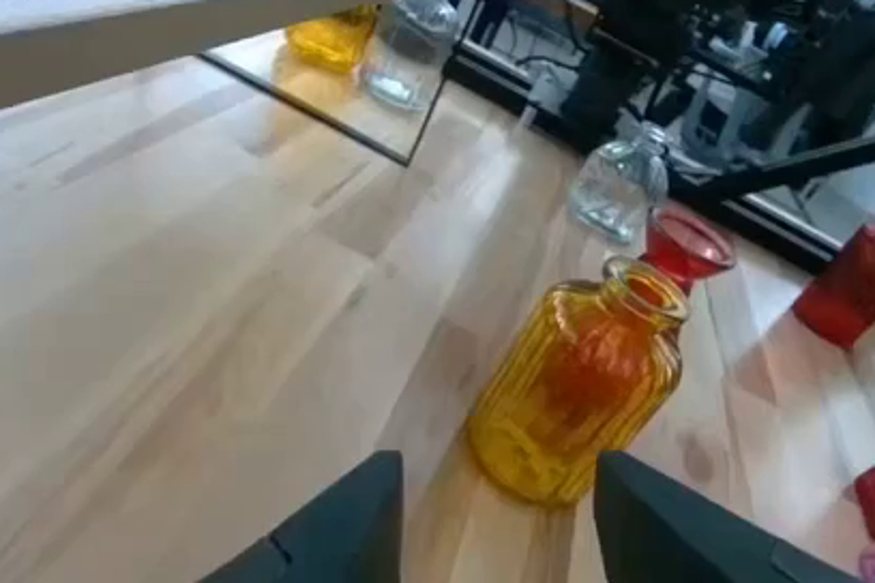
I want a half-size crop that includes the amber vase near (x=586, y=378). Which half do I discard, left or right?
left
If I pad the canvas so the amber vase ends up centred, which side needs no padding, left or right?
left
